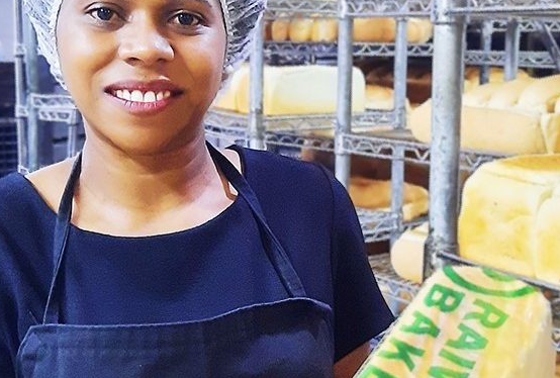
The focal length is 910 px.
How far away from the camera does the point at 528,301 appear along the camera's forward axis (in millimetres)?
1041

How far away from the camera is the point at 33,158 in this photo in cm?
452

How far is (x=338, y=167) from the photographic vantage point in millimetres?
3000

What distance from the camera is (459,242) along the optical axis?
5.33 ft

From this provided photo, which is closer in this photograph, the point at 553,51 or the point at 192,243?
the point at 192,243

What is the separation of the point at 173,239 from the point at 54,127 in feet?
18.6

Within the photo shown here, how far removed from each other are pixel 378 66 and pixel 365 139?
7.00 feet

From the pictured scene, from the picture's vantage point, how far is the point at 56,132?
723 centimetres

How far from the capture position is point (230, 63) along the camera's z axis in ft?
4.89

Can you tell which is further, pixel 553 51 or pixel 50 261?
pixel 553 51

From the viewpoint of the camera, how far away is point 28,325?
112cm

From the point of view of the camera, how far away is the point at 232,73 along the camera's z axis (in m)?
1.50

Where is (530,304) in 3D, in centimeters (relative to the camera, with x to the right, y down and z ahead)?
(29, 13, 104)

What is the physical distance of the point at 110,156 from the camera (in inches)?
47.9

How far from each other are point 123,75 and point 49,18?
31 cm

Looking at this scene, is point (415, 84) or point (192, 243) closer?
point (192, 243)

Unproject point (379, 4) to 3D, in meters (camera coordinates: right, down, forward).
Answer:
(0.26, -0.48, 2.37)

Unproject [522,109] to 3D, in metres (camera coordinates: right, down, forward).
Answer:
(0.67, -0.22, 2.48)

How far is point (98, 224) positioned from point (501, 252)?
0.69 metres

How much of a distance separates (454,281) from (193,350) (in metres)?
0.33

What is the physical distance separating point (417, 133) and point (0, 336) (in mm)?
1837
